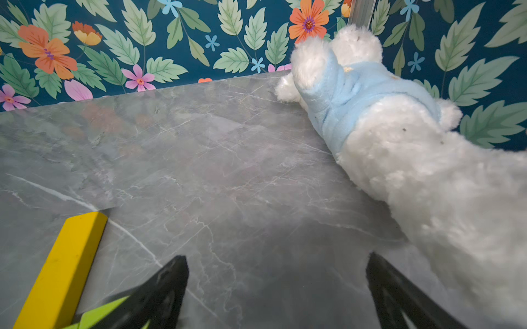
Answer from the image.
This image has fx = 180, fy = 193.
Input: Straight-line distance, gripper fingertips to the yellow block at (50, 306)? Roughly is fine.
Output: About 18 cm
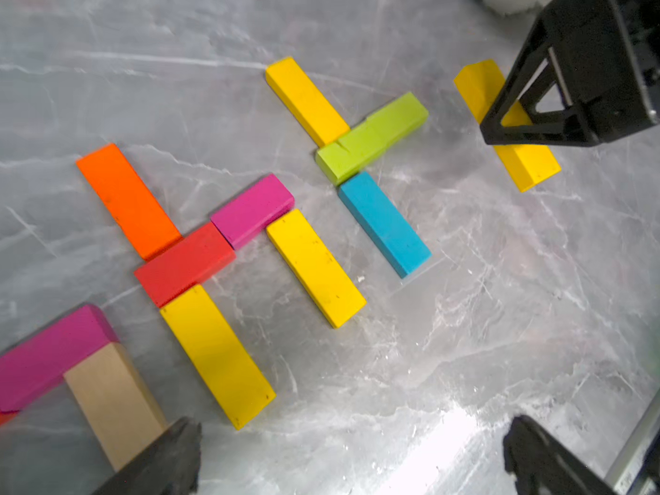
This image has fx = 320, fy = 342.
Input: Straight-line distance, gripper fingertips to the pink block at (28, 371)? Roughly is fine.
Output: About 22 cm
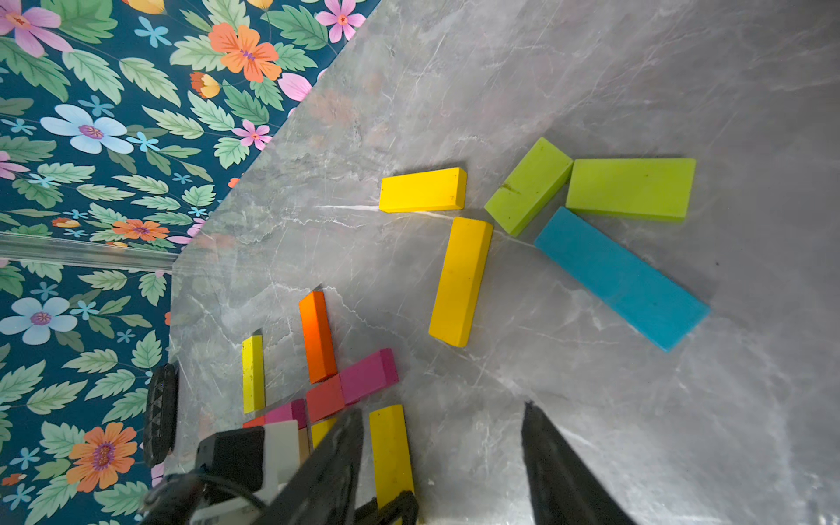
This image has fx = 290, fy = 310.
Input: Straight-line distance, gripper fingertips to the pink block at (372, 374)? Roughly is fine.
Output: About 18 cm
